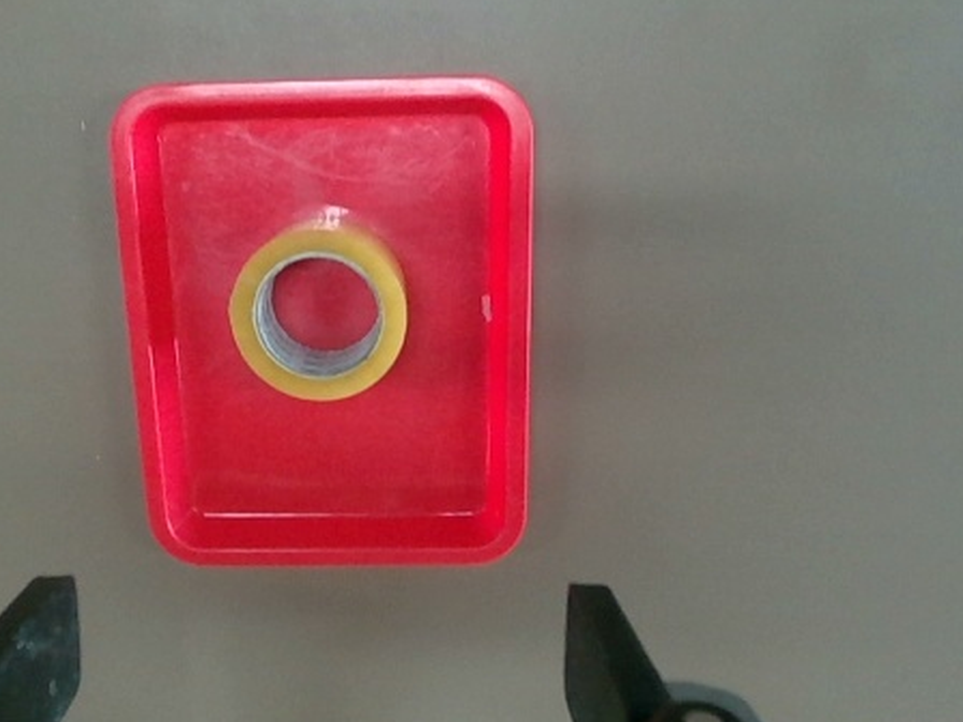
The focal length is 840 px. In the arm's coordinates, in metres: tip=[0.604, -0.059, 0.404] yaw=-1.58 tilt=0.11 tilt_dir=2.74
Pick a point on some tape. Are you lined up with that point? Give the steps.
Tape: pixel (321, 312)
Spot straight below the gripper: (384, 269)
Error right in the picture ≈ -0.046 m
Error up in the picture ≈ -0.038 m
Picture right, in the arm's axes = (cos(yaw), sin(yaw)) = (cos(-1.58), sin(-1.58)) = (-0.009, -1.000)
Picture up, in the arm's axes = (-sin(yaw), cos(yaw)) = (1.000, -0.009)
Move = error right * picture right + error up * picture up = -0.046 * (-0.009, -1.000) + (-0.038) * (1.000, -0.009) = (-0.038, 0.046) m
New position = tip + move = (0.604, -0.059) + (-0.038, 0.046) = (0.566, -0.013) m
Length of the move = sqrt((-0.038)^2 + 0.046^2) = 0.060 m
Lined up (within 0.02 m)? 0.060 >= 0.02, so no
